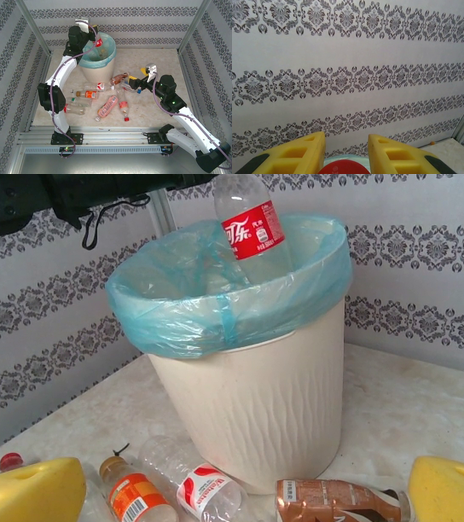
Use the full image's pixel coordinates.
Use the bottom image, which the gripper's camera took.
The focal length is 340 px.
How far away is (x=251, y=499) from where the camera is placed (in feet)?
1.451

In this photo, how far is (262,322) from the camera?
282 millimetres

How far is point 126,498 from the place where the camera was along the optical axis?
0.419 meters

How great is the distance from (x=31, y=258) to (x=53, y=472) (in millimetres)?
734

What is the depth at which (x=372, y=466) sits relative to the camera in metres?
0.442

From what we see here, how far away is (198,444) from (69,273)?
0.522 m

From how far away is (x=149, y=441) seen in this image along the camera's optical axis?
497 millimetres

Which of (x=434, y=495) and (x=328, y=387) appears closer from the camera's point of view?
(x=434, y=495)

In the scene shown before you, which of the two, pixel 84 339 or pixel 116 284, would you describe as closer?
pixel 116 284

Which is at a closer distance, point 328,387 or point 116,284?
point 116,284

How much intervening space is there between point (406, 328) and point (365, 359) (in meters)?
0.091

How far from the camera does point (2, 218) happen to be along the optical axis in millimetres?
270

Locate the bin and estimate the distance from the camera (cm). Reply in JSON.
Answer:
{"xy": [262, 395], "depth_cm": 33.6}

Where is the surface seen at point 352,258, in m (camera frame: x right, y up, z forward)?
(0.218, 0.163, 0.596)

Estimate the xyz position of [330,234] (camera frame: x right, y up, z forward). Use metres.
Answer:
(0.110, 0.126, 0.369)

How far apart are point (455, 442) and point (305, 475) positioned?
0.697 ft

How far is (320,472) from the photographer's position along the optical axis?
44.6 centimetres

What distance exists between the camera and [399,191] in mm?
490
